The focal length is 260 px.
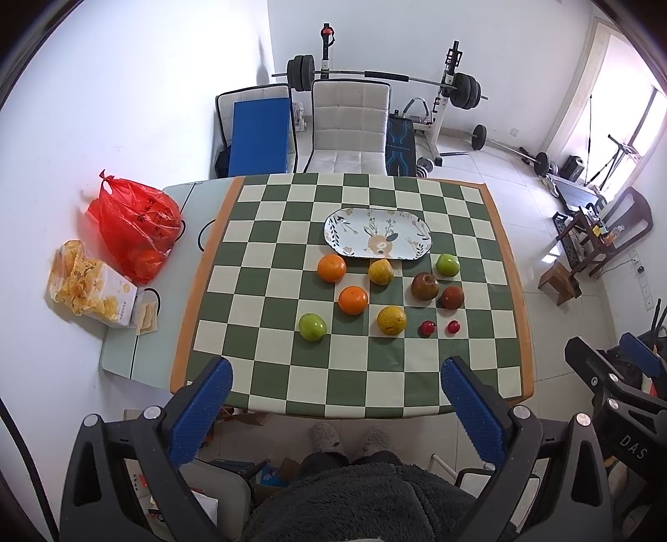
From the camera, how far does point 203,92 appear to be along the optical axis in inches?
32.67

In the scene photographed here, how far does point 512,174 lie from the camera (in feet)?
6.28

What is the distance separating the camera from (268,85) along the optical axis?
37.56 inches

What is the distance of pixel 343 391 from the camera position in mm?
473

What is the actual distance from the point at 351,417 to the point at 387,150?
5.801ft

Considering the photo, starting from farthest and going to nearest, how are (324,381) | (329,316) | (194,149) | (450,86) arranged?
(450,86) → (194,149) → (329,316) → (324,381)

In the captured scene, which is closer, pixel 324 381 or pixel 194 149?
pixel 324 381

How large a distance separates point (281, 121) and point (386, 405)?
1206 millimetres

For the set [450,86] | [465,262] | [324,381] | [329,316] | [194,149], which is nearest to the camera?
[324,381]

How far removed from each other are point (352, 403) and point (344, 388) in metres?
0.04

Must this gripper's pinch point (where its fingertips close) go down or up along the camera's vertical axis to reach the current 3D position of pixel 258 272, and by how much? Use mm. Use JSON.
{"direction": "up", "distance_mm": 61}

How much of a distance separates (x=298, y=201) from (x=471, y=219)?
0.52 m

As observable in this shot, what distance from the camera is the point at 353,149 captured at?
1.25 metres

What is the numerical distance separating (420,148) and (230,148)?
5.397 ft

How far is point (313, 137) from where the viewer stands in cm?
120.2

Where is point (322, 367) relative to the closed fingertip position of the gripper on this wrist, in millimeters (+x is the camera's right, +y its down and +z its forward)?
(-26, 136, 365)

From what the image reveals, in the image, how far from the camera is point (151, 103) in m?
0.54

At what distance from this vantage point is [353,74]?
5.032ft

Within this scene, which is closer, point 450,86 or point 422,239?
point 422,239

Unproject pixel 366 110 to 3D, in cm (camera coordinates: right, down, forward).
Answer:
(15.2, -86.0, 106.1)

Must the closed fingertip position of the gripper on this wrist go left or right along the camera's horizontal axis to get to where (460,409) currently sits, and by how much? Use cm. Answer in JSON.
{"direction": "right", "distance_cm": 5.3}

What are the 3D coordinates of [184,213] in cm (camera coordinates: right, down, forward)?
(-48.2, -22.2, 68.8)

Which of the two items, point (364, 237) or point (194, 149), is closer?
point (364, 237)

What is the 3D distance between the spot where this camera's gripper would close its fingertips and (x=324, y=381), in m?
0.39

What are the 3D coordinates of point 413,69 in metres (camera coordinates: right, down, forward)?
(0.659, -1.819, 1.529)

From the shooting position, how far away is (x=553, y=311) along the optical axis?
1284mm

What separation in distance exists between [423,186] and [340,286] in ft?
1.43
